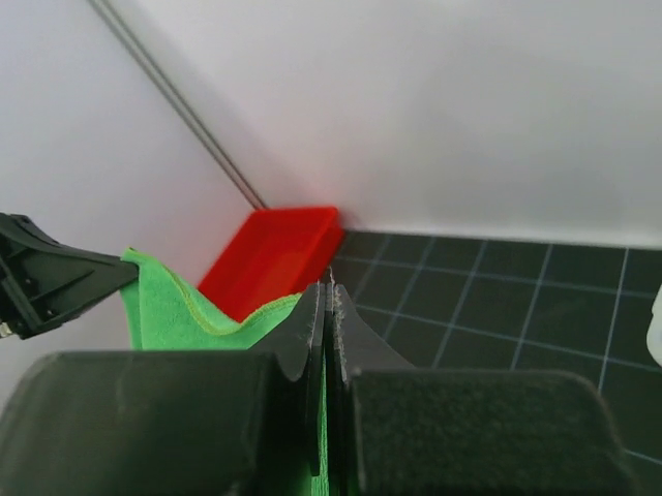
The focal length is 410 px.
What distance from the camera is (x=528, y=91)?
0.532 m

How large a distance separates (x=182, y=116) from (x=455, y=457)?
3.246 ft

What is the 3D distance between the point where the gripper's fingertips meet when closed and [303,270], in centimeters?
69.2

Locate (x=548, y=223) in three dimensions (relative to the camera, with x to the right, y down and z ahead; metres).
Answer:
(0.363, -0.040, 0.675)

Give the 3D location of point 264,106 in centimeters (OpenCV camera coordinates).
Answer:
(-13.6, -28.0, 80.4)

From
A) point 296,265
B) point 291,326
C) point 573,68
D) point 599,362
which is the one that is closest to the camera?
point 291,326

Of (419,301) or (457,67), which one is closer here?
(457,67)

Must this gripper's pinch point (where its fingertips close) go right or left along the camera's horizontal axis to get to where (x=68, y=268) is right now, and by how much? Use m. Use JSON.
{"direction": "left", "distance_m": 0.209}

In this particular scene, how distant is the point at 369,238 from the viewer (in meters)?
0.936

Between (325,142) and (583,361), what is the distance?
565 millimetres

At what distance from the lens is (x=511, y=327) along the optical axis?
62.5cm

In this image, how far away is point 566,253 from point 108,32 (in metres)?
0.935

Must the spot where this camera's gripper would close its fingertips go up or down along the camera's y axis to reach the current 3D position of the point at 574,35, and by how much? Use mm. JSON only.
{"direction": "up", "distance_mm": 262}

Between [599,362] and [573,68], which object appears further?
[599,362]

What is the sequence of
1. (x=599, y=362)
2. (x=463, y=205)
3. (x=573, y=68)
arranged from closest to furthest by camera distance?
(x=573, y=68), (x=599, y=362), (x=463, y=205)

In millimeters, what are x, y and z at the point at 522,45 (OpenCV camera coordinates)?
(234, -248, 493)

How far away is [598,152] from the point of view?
546 mm

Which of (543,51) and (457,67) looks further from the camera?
(457,67)

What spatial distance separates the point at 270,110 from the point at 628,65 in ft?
1.893

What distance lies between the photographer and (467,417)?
1.24 inches

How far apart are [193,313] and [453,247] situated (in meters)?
0.624

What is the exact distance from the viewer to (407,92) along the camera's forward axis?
62.2cm

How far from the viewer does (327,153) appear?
81.7 cm

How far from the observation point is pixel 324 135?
0.781 m

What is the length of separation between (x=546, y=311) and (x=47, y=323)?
62.9cm

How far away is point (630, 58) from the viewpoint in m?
0.451

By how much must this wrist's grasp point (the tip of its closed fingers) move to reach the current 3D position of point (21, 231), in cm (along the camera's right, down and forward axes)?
(-25.0, -3.1, 17.6)
